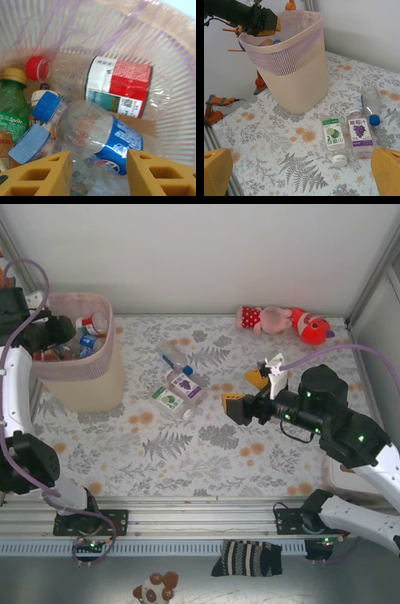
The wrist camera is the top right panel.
**Question:** Which direction and how far sideways to align the fingertips with the grape-label bottle at (359, 134)?
**Answer:** Right: 0.167 m.

**Question:** How much do the fingers need to go left or right to get in line with the lime-label bottle at (333, 137)?
**Answer:** Right: 0.095 m.

**Question:** What's the remaining forward stroke to the grape-label bottle at (359, 134)?
**Answer:** 0.294 m.

